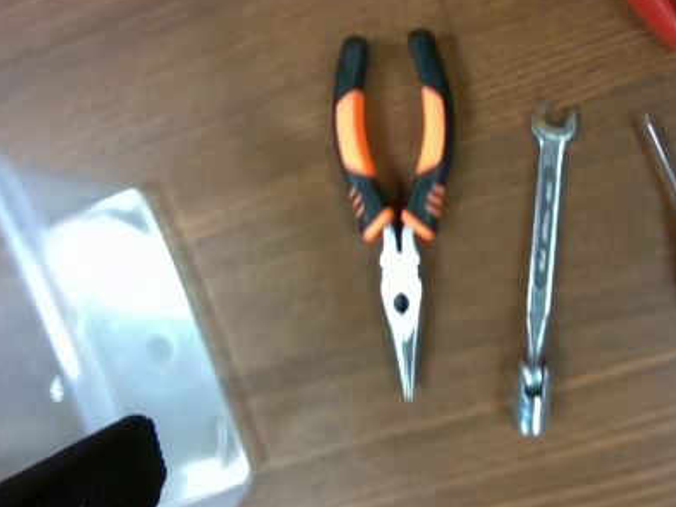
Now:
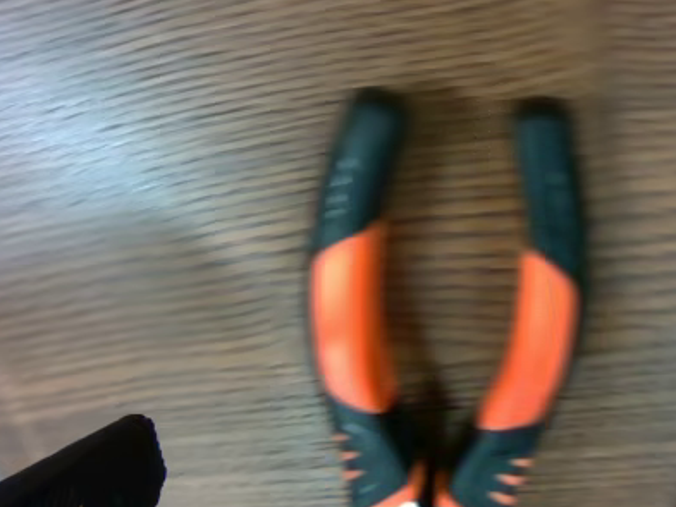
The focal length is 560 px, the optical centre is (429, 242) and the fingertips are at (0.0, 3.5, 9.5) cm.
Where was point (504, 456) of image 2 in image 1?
[428, 186]
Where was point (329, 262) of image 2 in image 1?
[341, 106]
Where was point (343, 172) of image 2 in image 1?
[343, 68]
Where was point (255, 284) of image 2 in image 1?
[310, 143]
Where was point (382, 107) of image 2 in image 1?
[355, 40]
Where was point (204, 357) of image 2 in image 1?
[285, 185]
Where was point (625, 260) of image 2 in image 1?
[473, 101]
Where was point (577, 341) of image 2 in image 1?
[450, 125]
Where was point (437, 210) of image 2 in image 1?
[387, 92]
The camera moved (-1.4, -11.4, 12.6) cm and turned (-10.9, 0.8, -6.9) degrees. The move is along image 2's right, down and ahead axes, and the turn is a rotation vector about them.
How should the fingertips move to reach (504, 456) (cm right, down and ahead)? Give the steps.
Same point in image 1: (428, 186)
Lens distortion: small
Corrected for the turn = (428, 186) rotated by (10.9, -0.8, 6.9) degrees = (434, 75)
Shift in y = 75 - 456 = -381 px
Pixels from centre = 75 - 242 = -167 px
Depth = (focal length * move down - pixels from centre * move ahead) / shift = (560 * (-11.4) - (-167) * 12.6) / (-381) = (-6384 - (-2104.2)) / (-381) = -4279.8 / (-381) = 11.2 cm
Right of the camera = (x - centre x) * depth / focal length = (504 - 429) * 11.2 / 560 = 1.5 cm
Down from the camera = (y - centre y) * depth / focal length = (456 - 242) * 11.2 / 560 = 4.3 cm
Offset = (right, down, depth) - fingertips = (1.5, 4.3, 11.2) - (0.0, 3.5, 9.5) = (1.5, 0.8, 1.7) cm
Between the fingers? maybe
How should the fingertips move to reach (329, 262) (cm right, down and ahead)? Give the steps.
Same point in image 1: (341, 106)
Lens distortion: small
Corrected for the turn = (341, 106) rotated by (10.9, -0.8, 6.9) degrees = (351, -25)
Shift in y = -25 - 262 = -287 px
Pixels from centre = -25 - 242 = -267 px
Depth = (focal length * move down - pixels from centre * move ahead) / shift = (560 * (-11.4) - (-267) * 12.6) / (-287) = (-6384 - (-3364.2)) / (-287) = -3019.8 / (-287) = 10.5 cm
Right of the camera = (x - centre x) * depth / focal length = (329 - 429) * 10.5 / 560 = -1.9 cm
Down from the camera = (y - centre y) * depth / focal length = (262 - 242) * 10.5 / 560 = 0.4 cm
Offset = (right, down, depth) - fingertips = (-1.9, 0.4, 10.5) - (0.0, 3.5, 9.5) = (-1.9, -3.1, 1.0) cm
Between the fingers? no
